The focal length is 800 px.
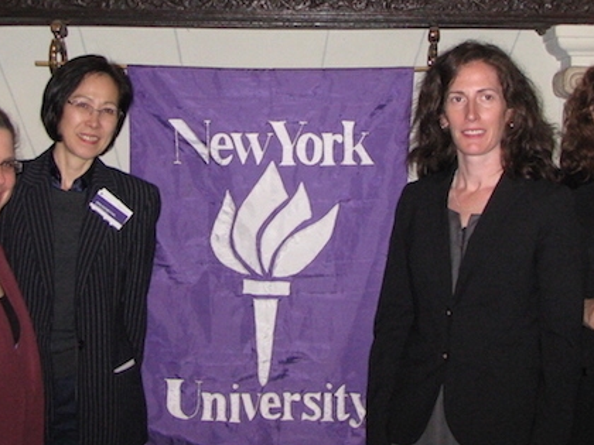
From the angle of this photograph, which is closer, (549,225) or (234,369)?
(549,225)

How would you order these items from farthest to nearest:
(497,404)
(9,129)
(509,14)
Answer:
(509,14)
(9,129)
(497,404)

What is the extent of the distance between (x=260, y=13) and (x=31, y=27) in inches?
34.2

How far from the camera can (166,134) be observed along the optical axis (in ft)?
8.19

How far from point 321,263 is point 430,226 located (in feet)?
2.55

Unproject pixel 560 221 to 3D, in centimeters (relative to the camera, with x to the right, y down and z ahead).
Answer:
(55, 0, 166)

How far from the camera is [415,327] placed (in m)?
1.77

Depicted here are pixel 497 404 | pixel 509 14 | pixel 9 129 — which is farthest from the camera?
pixel 509 14

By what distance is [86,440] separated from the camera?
2.06m

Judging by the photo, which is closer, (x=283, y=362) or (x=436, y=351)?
(x=436, y=351)

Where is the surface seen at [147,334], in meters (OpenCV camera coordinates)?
(-0.46, 0.34, 2.52)

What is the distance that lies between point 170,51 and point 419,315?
1463 mm

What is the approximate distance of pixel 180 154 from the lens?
2494 millimetres

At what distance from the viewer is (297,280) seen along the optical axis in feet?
8.12

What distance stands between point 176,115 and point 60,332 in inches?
31.0

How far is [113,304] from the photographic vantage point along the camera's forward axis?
209 cm

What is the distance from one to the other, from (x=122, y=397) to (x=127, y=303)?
24cm

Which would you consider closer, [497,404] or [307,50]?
[497,404]

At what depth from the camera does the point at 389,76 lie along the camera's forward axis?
246 centimetres

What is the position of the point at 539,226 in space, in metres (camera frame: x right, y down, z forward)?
(0.50, 0.01, 1.65)

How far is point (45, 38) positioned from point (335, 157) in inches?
43.7

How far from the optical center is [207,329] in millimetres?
2492

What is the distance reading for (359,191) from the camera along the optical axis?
247 cm
